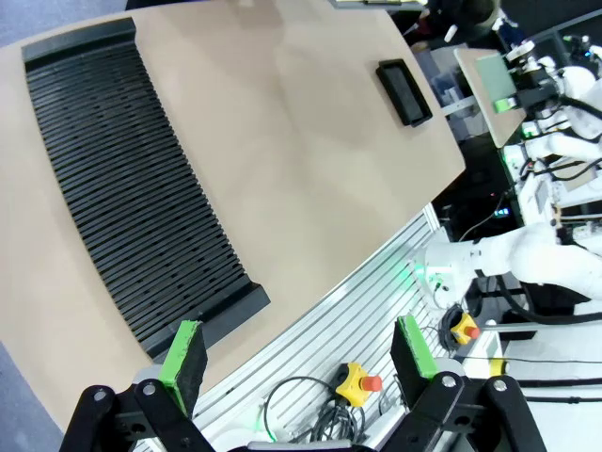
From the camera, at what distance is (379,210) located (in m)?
0.710

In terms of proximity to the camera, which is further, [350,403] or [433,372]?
[350,403]

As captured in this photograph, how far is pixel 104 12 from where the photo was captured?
122.0 centimetres

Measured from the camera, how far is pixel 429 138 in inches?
35.29

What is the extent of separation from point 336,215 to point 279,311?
213 millimetres

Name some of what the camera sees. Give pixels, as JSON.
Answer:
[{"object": "PCB", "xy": [493, 82]}]

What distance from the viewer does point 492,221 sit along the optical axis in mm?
2534

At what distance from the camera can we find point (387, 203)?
2.389ft

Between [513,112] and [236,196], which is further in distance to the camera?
[513,112]

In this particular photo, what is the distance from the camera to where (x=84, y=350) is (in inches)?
13.52

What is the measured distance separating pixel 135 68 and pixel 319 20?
0.487m

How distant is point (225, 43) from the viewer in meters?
0.550

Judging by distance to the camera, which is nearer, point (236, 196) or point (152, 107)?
point (152, 107)

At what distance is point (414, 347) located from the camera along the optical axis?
4.53 inches

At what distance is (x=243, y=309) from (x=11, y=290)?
0.308 metres

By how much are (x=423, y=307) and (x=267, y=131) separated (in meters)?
0.742

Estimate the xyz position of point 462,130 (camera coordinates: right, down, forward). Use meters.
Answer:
(1.270, -0.790, 2.398)

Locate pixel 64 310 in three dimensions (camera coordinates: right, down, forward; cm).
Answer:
(-28.8, 9.6, 33.9)
